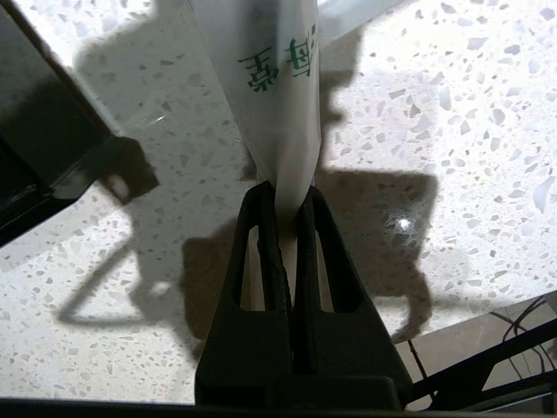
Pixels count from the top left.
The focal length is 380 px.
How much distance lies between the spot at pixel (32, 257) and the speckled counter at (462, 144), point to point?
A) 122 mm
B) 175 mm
B

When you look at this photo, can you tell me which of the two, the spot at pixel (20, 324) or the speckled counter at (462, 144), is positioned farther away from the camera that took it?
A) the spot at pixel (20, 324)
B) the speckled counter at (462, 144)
A

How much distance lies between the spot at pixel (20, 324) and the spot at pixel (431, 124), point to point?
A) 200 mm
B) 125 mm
A

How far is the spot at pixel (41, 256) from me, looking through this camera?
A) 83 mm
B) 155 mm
B

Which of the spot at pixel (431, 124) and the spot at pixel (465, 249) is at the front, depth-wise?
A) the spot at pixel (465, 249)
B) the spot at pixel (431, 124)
B

